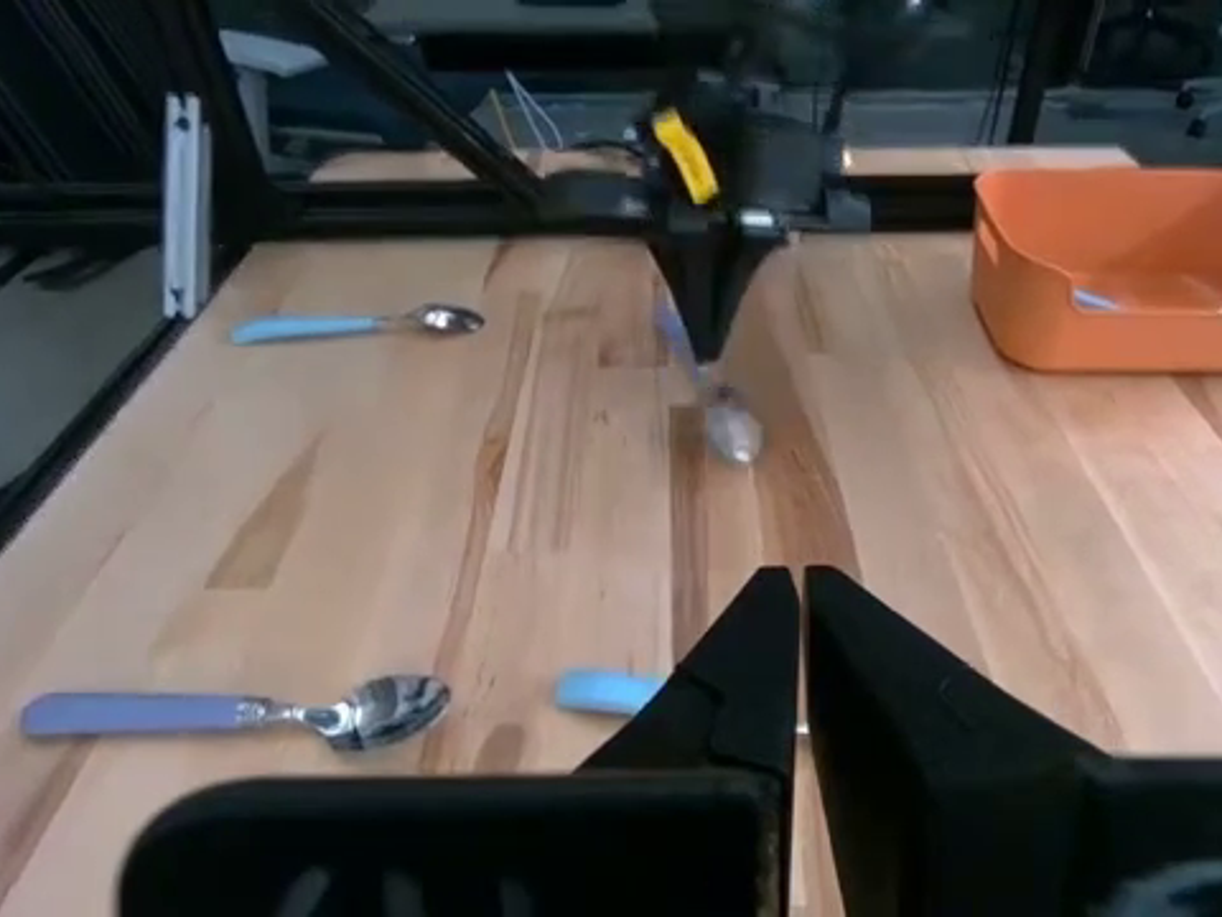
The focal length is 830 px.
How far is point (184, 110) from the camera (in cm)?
55.5
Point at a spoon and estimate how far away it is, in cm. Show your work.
Location: (393, 704)
Edge pixels: (24, 731), (443, 709)
Size in the image = sqrt((443 - 24)^2 + (731 - 709)^2) = 420 px
Physical size ≈ 15.7 cm
Distance from the camera = focal length * physical size / size in the image = 830 * 15.7 / 420 = 31.0 cm
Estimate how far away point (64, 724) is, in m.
0.311
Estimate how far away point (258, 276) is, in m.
0.587
